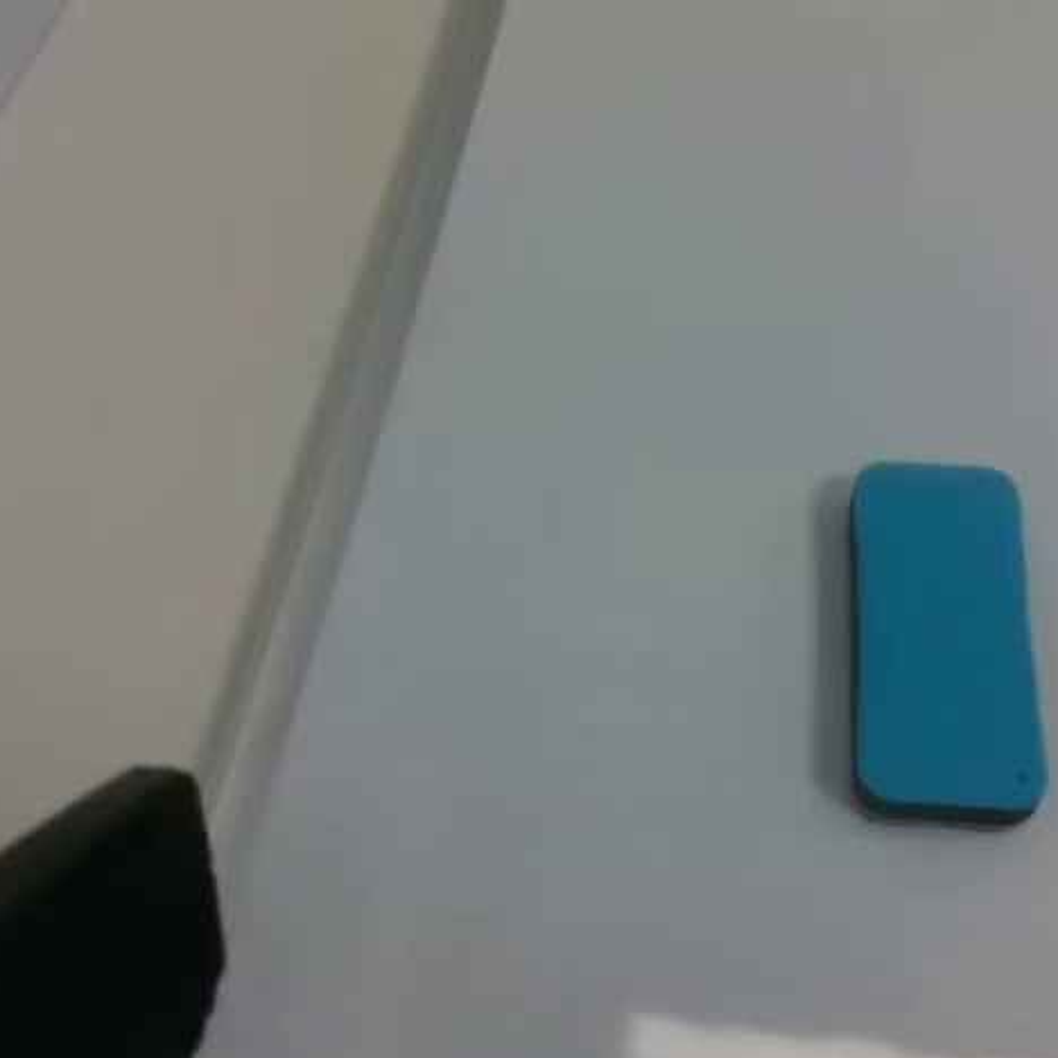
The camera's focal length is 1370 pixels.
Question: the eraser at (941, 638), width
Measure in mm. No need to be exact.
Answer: 48mm

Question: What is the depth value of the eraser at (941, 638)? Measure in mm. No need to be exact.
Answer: 368mm

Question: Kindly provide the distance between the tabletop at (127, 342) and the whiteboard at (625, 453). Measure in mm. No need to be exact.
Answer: 156mm

